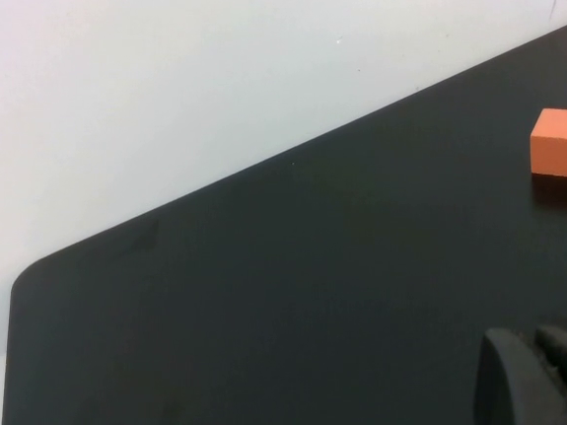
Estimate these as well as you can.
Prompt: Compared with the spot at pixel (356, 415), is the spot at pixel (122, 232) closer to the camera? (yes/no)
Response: no

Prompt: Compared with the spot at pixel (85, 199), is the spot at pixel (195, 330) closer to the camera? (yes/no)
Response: yes

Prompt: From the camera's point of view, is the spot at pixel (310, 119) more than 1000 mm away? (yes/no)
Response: no

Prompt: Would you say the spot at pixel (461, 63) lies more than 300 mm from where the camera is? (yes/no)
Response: yes

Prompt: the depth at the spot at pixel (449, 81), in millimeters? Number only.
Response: 633

